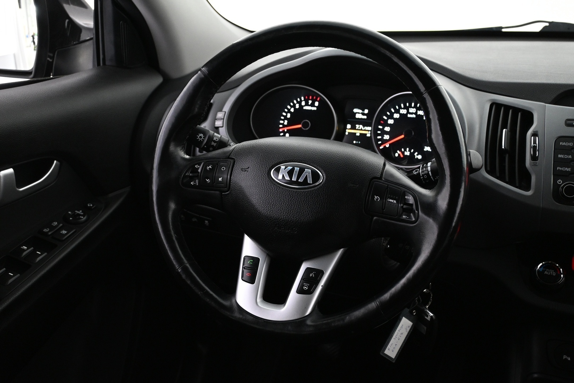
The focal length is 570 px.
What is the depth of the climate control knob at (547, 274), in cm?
82.7
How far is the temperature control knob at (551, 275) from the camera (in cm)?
82.7
